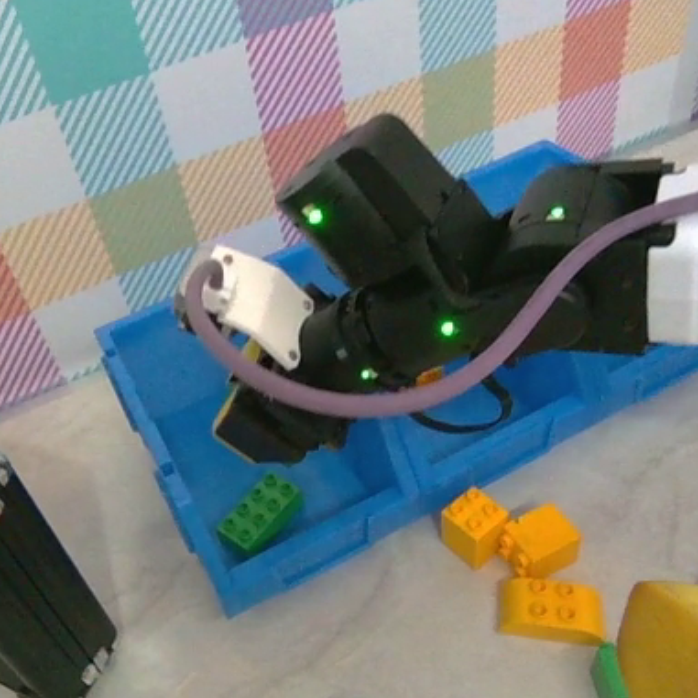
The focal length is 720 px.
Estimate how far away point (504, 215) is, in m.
0.360
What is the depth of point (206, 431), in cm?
63.2
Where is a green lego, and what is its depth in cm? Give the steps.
Location: (272, 504)
Endpoints: (233, 545), (291, 483)
Span in the image = √((291 − 233)² + (545 − 483)²) = 85 px
Physical span ≈ 6.4 cm
Distance = focal length × physical span ÷ span in the image = 720 × 6.4 ÷ 85 = 54.2 cm
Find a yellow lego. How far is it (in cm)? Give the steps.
Location: (557, 610)
Endpoints: (549, 640), (556, 582)
Span in the image = √((556 − 549)² + (640 − 582)²) = 58 px
Physical span ≈ 3.6 cm
Distance = focal length × physical span ÷ span in the image = 720 × 3.6 ÷ 58 = 44.7 cm
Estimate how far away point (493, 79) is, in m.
0.748
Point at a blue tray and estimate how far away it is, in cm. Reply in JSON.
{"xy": [398, 469], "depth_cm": 48.1}
